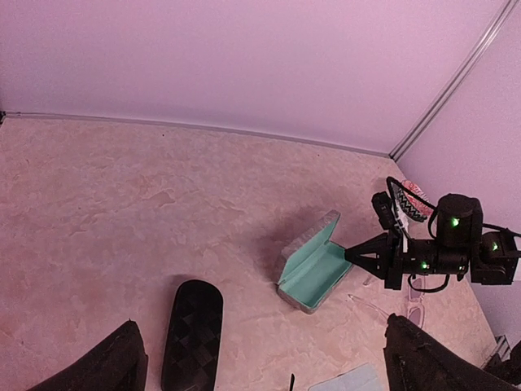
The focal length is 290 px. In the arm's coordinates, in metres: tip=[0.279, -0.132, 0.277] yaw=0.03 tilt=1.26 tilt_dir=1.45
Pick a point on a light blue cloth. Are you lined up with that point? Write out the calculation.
Light blue cloth: pixel (361, 379)
Where the gripper would land, going straight down: (172, 390)
Offset right in the picture ≈ 0.281 m
Offset up in the picture ≈ 0.020 m
Picture right, in the arm's axes = (cos(yaw), sin(yaw)) = (cos(0.03), sin(0.03)) = (1.000, 0.030)
Picture up, in the arm's axes = (-sin(yaw), cos(yaw)) = (-0.030, 1.000)
Move = offset right × picture right + offset up × picture up = 0.281 × (1.000, 0.030) + 0.020 × (-0.030, 1.000) = (0.280, 0.028) m
Target = tip + move = (0.279, -0.132) + (0.280, 0.028) = (0.559, -0.104) m
Length of the move = √(0.280² + 0.028²) = 0.281 m
Lined up (within 0.02 m)? 0.281 ≥ 0.02, so no
